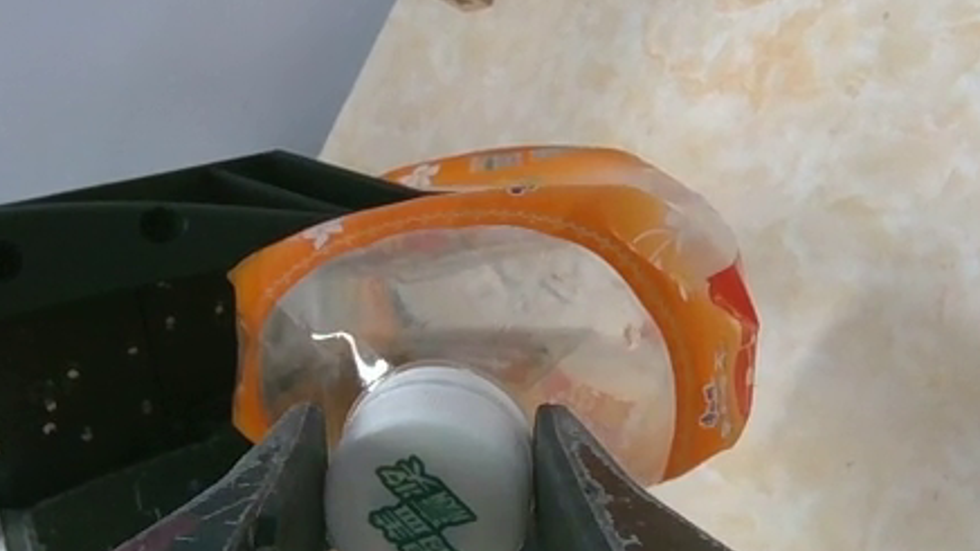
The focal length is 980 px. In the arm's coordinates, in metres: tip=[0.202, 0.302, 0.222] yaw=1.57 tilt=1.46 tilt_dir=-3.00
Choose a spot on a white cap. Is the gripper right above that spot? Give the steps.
White cap: pixel (425, 507)
Spot straight below the gripper: (435, 424)
Error right in the image: about 0.006 m
Error up in the image: about -0.016 m
Image right, in the arm's axes = (cos(yaw), sin(yaw)) = (cos(1.57), sin(1.57)) = (0.001, 1.000)
Image up, in the arm's axes = (-sin(yaw), cos(yaw)) = (-1.000, 0.001)
Move = error right * image right + error up * image up = 0.006 * (0.001, 1.000) + (-0.016) * (-1.000, 0.001) = (0.016, 0.006) m
New position = tip + move = (0.202, 0.302) + (0.016, 0.006) = (0.218, 0.308) m
Distance to move = sqrt(0.016^2 + 0.006^2) = 0.017 m
Lined up (within 0.02 m)? 0.017 < 0.02, so yes
